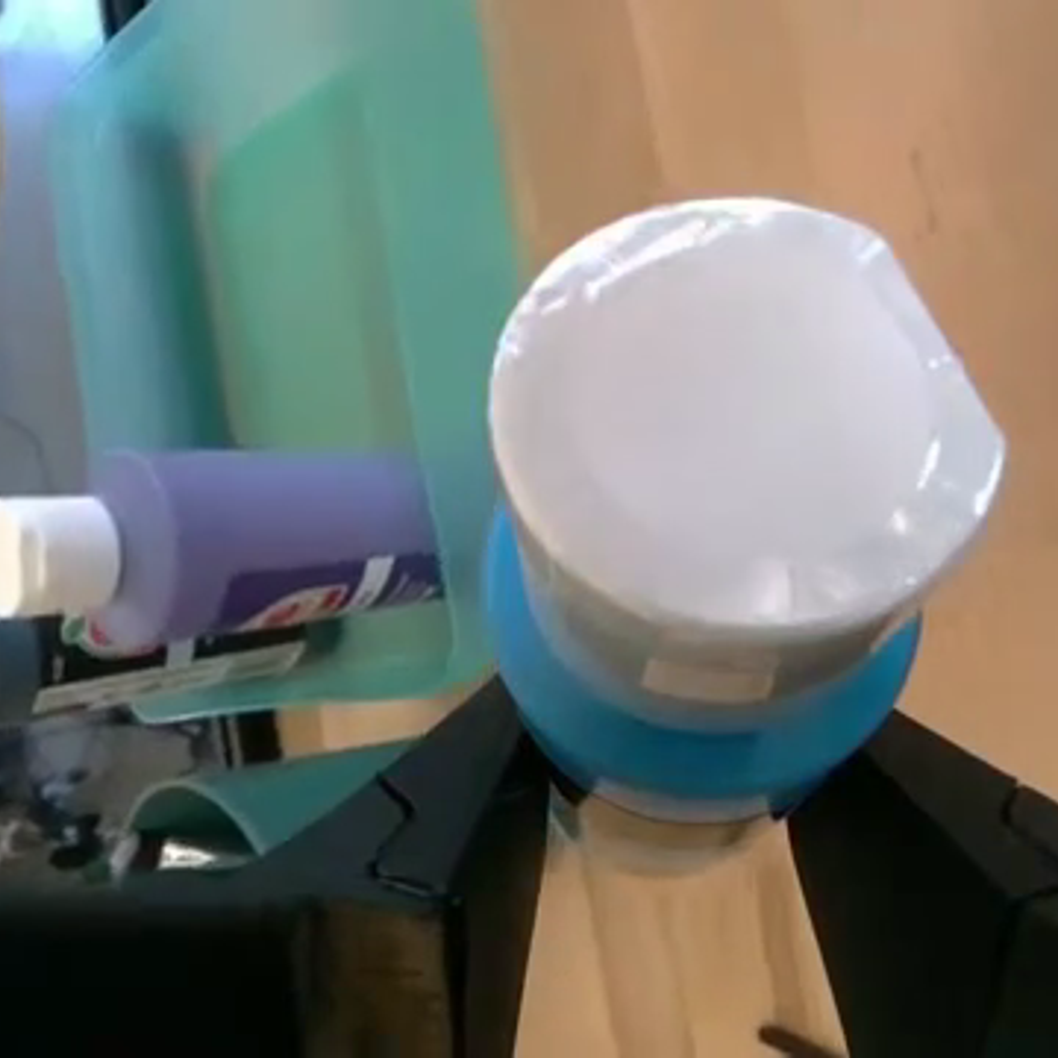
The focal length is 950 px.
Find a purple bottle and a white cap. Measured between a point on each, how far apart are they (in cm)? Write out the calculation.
Purple bottle: at (221, 542), depth ≈ 22.9 cm
White cap: at (45, 539), depth ≈ 20.9 cm
Offset across the image ≈ 3.2 cm
Depth offset = 22.9 − 20.9 = 2.0 cm
Distance = √(offset across the image² + depth offset²) = √(3.2² + 2.0²) = 3.8 cm
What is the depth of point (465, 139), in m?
0.31
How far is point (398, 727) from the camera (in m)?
0.38
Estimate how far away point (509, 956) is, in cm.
8.0
